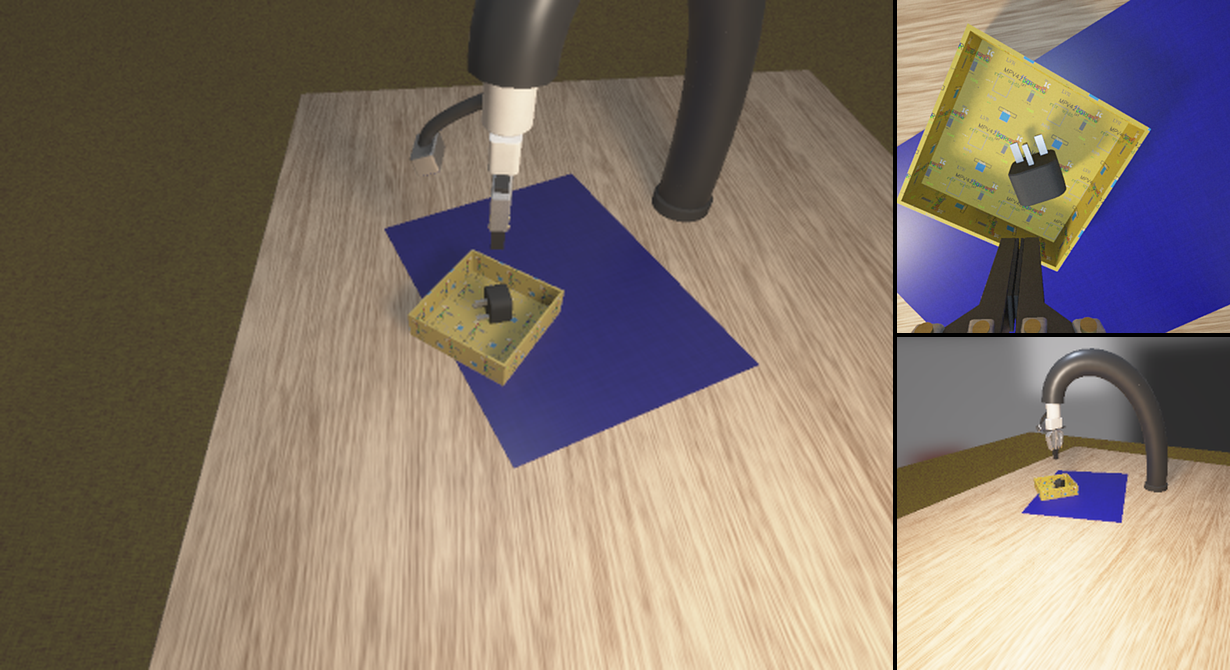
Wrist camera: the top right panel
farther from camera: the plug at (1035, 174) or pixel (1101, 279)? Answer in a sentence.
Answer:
Pixel (1101, 279) is further away.
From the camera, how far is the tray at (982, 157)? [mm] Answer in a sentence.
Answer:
I'd say 234mm.
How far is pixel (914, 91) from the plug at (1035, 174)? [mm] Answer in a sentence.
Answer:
That's roughly 130mm.
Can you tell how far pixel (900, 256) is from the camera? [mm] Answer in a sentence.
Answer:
It's 262mm away.
